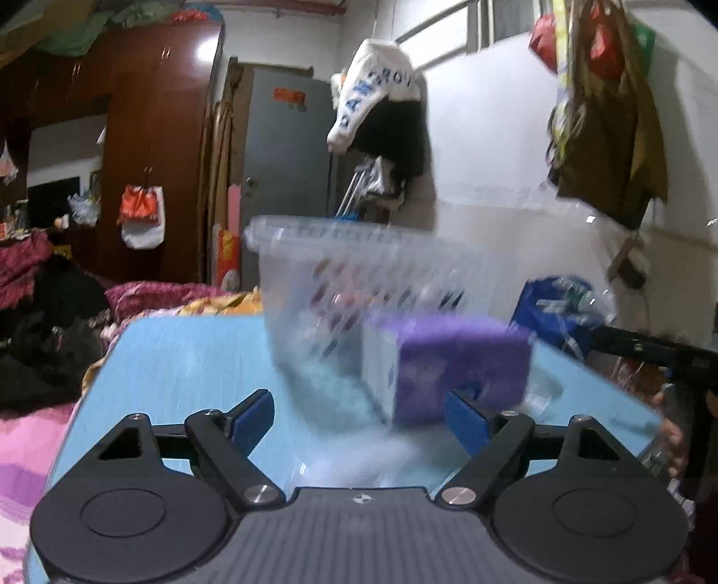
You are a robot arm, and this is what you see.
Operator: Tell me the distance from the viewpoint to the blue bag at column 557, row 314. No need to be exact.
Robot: I'd estimate 724 millimeters.
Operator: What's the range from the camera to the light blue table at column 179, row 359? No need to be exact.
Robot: The camera is 292 millimeters from the light blue table at column 179, row 359.
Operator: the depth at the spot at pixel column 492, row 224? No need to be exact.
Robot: About 1054 millimeters.
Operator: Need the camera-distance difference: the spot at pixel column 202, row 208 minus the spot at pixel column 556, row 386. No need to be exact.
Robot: By about 1808 millimeters.
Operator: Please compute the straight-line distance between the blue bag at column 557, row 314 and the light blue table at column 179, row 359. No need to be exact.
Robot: Looks like 792 millimeters.
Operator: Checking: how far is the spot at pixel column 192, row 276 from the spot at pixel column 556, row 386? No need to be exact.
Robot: roughly 2348 millimeters
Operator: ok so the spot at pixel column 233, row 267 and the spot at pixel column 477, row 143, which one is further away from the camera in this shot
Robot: The spot at pixel column 233, row 267 is deeper.
